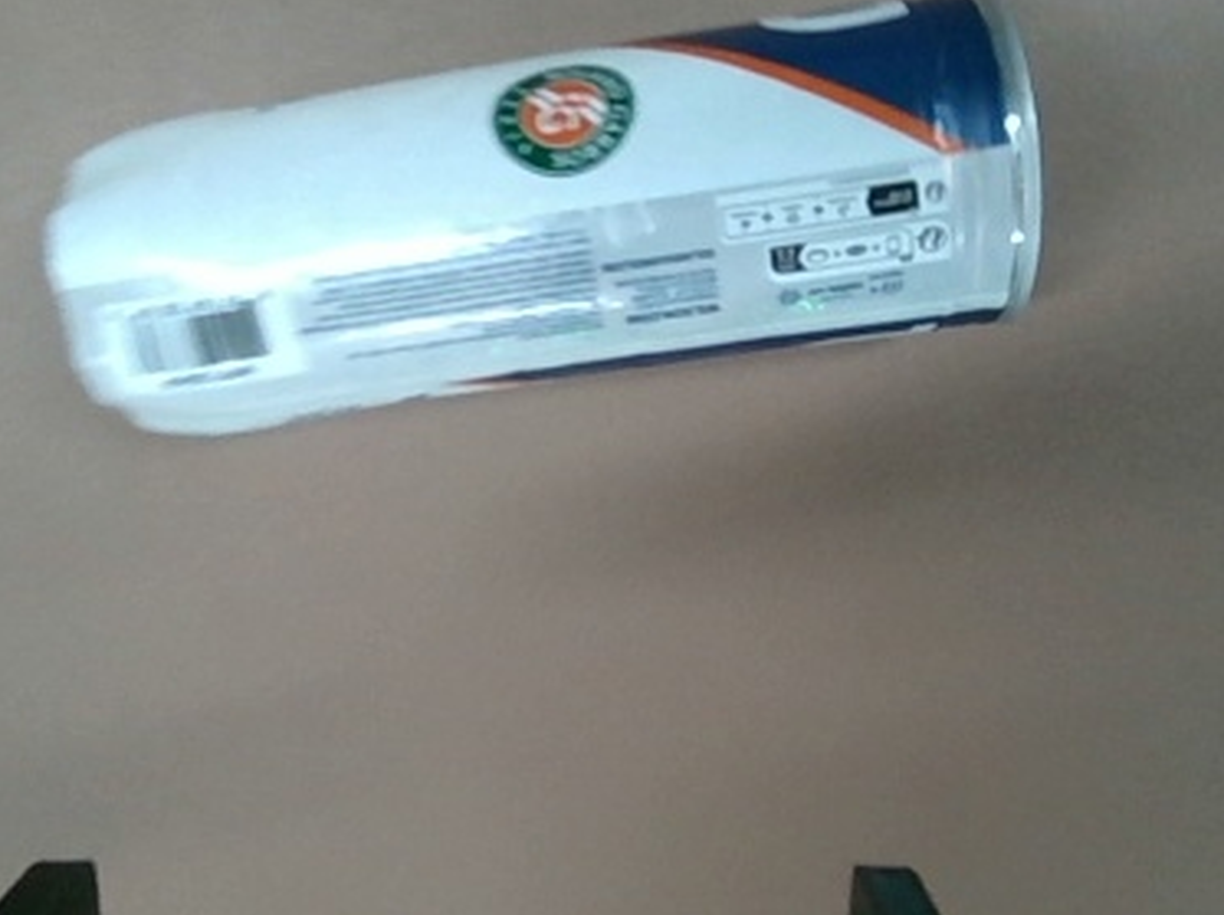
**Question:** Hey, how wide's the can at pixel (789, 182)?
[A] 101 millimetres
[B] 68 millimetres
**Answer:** [B] 68 millimetres

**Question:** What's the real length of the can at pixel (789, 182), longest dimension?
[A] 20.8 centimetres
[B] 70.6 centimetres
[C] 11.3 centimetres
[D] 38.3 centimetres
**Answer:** [A] 20.8 centimetres

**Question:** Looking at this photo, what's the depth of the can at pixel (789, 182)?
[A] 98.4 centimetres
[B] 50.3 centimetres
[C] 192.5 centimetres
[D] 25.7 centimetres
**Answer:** [D] 25.7 centimetres

